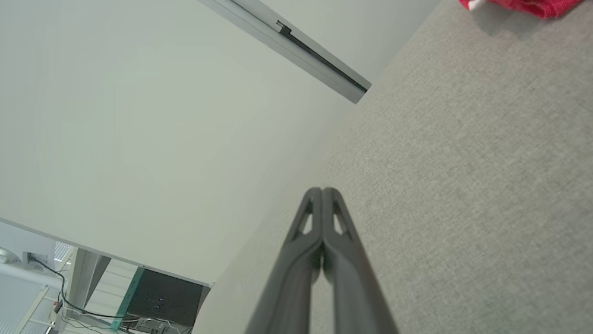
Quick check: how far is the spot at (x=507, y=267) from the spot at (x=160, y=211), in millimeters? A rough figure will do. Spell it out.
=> one thousand twenty-six millimetres
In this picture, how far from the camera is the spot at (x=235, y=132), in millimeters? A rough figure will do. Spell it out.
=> seven hundred ninety-seven millimetres
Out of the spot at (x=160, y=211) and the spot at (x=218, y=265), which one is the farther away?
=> the spot at (x=218, y=265)
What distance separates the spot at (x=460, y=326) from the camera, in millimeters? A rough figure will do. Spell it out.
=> one hundred forty-five millimetres
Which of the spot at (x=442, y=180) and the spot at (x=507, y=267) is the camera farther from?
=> the spot at (x=442, y=180)
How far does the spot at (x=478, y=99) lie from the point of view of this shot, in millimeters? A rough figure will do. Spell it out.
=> two hundred three millimetres
